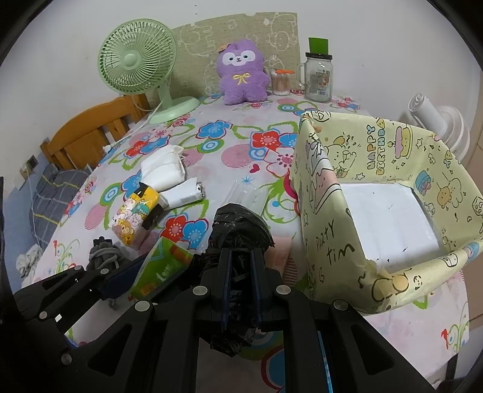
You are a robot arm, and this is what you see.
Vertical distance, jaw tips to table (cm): 4.3
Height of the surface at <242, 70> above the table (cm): 9.1
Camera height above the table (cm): 16.5
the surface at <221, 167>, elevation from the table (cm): 0.0
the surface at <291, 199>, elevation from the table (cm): 0.0
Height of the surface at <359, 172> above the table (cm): 3.4
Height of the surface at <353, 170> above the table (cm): 3.7
